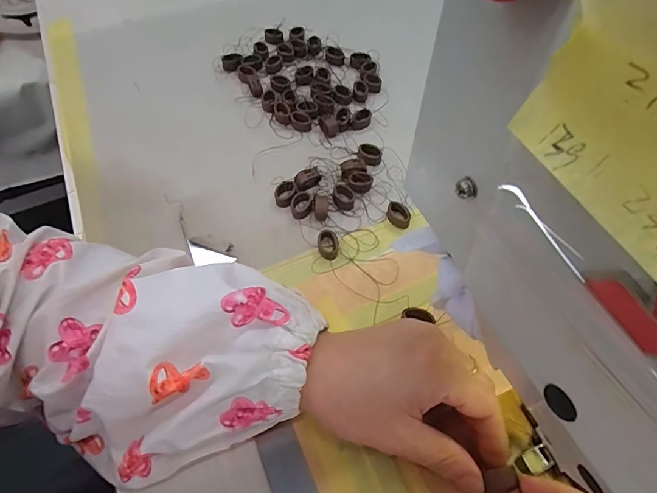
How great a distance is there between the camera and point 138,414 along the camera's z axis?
21.0cm

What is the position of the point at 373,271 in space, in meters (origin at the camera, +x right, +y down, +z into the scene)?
(0.032, 0.018, 0.305)

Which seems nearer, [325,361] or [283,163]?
[325,361]

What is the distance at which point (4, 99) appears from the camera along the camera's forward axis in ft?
1.804

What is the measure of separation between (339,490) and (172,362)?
11.4 cm

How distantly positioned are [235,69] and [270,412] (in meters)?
0.344

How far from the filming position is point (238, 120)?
397mm

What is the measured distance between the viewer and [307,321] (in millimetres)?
226

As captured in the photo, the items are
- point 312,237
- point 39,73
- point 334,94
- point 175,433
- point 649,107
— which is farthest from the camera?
point 39,73

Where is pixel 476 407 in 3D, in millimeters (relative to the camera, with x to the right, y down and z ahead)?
(73, 80, 212)

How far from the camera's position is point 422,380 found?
20.7 centimetres

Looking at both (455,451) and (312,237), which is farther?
(312,237)

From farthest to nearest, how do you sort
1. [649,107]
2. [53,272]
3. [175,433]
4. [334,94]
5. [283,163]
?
1. [334,94]
2. [283,163]
3. [53,272]
4. [175,433]
5. [649,107]

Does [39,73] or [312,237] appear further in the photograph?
[39,73]

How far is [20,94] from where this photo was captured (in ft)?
1.795

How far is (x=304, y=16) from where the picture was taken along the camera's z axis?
57.5 cm

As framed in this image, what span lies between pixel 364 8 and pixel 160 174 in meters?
0.381

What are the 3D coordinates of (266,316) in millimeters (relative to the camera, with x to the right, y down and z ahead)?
(-31, 35, 216)

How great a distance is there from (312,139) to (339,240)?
0.373 ft

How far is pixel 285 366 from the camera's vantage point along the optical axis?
20.7 cm

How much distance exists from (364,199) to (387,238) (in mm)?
38

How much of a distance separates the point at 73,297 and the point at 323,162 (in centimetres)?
20.7

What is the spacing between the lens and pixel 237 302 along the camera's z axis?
0.681 ft
